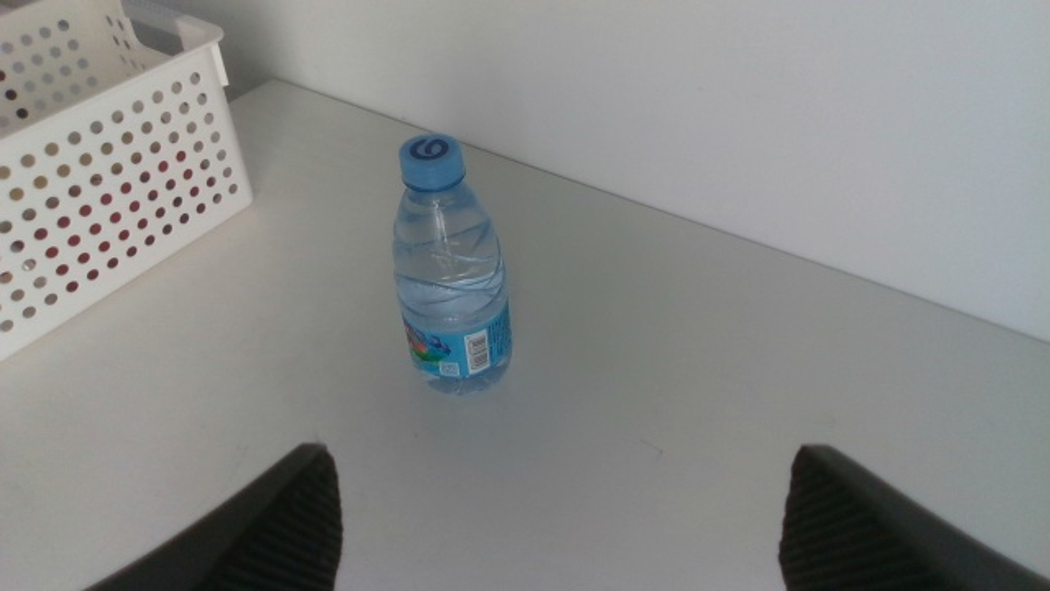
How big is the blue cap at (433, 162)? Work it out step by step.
True span ≈ 3.1 cm
Endpoints: (400, 167), (461, 158)
Span in pixels = √((461 − 400)² + (167 − 158)²) = 62 px
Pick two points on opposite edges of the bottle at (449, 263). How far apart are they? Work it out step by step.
True span ≈ 5.8 cm
Endpoints: (396, 270), (500, 257)
Span in pixels = √((500 − 396)² + (270 − 257)²) = 105 px
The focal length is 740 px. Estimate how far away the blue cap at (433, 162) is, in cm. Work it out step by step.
Distance from the camera = focal length × true span / span in pixels = 740 × 3.1 / 62 = 37.0 cm
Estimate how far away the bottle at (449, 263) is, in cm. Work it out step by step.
Distance from the camera = focal length × true span / span in pixels = 740 × 5.8 / 105 = 40.9 cm
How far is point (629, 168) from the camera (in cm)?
59.4
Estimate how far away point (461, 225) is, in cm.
39.3
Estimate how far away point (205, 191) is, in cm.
58.3
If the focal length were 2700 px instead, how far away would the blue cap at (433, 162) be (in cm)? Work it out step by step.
Distance from the camera = focal length × true span / span in pixels = 2700 × 3.1 / 62 = 135.0 cm
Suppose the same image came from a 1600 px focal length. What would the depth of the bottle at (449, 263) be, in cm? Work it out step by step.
Distance from the camera = focal length × true span / span in pixels = 1600 × 5.8 / 105 = 88.4 cm
